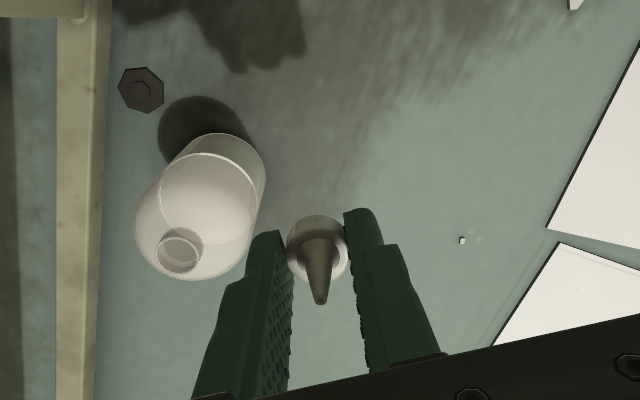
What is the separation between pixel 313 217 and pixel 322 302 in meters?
0.04

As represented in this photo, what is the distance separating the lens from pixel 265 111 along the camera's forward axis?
9.83 inches

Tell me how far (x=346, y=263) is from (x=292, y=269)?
19mm

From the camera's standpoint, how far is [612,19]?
23.5 centimetres

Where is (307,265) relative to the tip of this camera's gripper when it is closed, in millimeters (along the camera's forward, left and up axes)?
(-17, 3, -5)

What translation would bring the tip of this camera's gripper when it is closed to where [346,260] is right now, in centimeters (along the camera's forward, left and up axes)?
(-0.8, -1.0, -0.5)

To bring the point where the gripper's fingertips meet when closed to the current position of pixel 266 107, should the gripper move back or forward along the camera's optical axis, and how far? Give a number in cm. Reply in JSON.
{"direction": "forward", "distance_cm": 9.7}

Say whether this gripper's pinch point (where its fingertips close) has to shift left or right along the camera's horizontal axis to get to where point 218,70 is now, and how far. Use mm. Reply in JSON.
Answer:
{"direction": "left", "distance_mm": 58}

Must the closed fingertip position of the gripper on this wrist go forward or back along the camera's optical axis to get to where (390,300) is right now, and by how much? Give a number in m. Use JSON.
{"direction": "back", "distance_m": 0.056}

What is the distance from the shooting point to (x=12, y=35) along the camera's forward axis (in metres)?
0.23

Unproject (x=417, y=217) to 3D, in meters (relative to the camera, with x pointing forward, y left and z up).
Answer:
(0.280, -0.066, -0.012)

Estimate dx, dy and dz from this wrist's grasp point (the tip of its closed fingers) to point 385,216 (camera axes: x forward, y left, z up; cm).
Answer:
(12.8, -4.5, 0.5)

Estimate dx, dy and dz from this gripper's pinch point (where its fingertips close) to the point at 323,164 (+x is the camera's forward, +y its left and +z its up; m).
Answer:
(0.112, -0.003, 0.038)

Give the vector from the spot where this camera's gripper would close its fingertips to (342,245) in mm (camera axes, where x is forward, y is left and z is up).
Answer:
(-10, -9, 0)

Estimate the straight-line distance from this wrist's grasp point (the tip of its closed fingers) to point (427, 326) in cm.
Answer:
7.1

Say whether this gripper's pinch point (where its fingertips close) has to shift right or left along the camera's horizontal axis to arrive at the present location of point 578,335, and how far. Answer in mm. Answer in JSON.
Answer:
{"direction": "right", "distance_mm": 38}

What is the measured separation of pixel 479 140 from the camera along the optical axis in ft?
0.85

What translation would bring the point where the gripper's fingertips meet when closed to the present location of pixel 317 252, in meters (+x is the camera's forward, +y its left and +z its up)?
(-0.015, 0.000, -0.001)

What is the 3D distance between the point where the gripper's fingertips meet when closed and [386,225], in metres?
0.14
